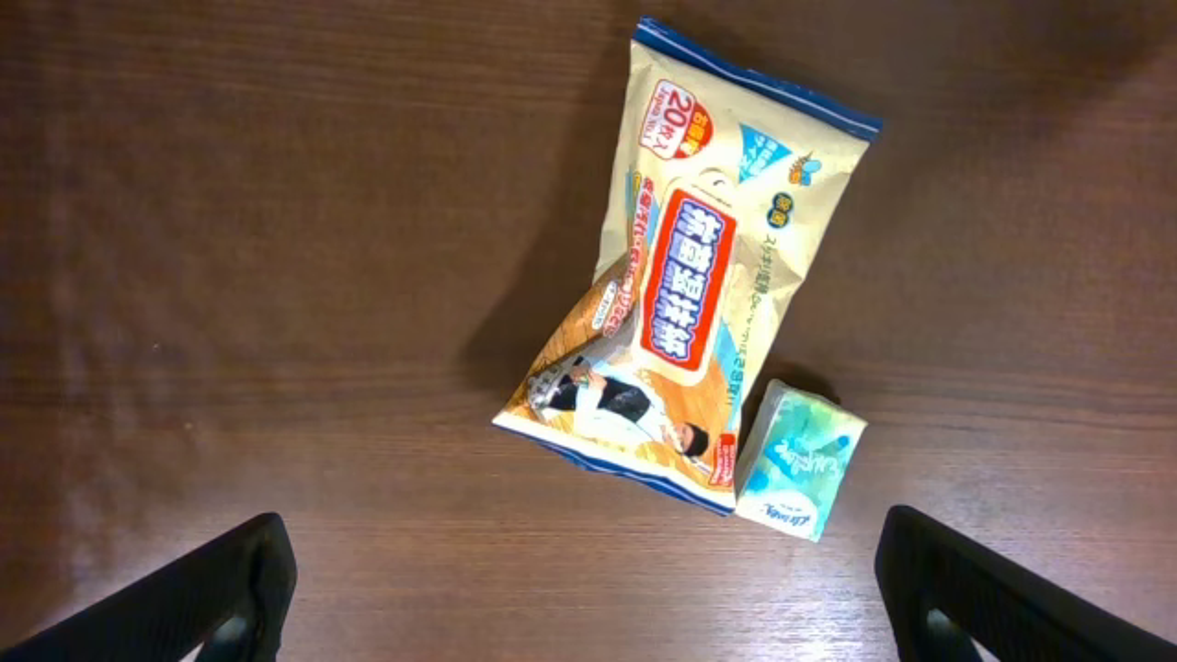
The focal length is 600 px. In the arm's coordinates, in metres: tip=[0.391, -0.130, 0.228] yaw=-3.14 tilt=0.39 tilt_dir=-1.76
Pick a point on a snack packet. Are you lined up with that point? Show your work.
Snack packet: pixel (742, 148)
Spot straight below the gripper: (555, 373)
Offset right in the image ≈ 0.092 m
Offset up in the image ≈ 0.113 m
Image right, in the arm's axes = (cos(yaw), sin(yaw)) = (cos(-3.14), sin(-3.14)) = (-1.000, -0.002)
Image up, in the arm's axes = (-sin(yaw), cos(yaw)) = (0.002, -1.000)
Move = offset right × image right + offset up × image up = 0.092 × (-1.000, -0.002) + 0.113 × (0.002, -1.000) = (-0.092, -0.113) m
New position = tip + move = (0.391, -0.130) + (-0.092, -0.113) = (0.299, -0.243) m
Distance to move = √((-0.092)² + (-0.113)²) = 0.146 m
Lined up (within 0.02 m)? 0.146 ≥ 0.02, so no
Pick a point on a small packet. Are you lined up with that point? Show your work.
Small packet: pixel (802, 438)
Spot straight below the gripper: (555, 373)
Offset right in the image ≈ 0.131 m
Offset up in the image ≈ -0.037 m
Image right, in the arm's axes = (cos(yaw), sin(yaw)) = (cos(-3.14), sin(-3.14)) = (-1.000, -0.002)
Image up, in the arm's axes = (-sin(yaw), cos(yaw)) = (0.002, -1.000)
Move = offset right × image right + offset up × image up = 0.131 × (-1.000, -0.002) + (-0.037) × (0.002, -1.000) = (-0.131, 0.037) m
New position = tip + move = (0.391, -0.130) + (-0.131, 0.037) = (0.260, -0.093) m
Distance to move = √((-0.131)² + 0.037²) = 0.136 m
Lined up (within 0.02 m)? 0.136 ≥ 0.02, so no
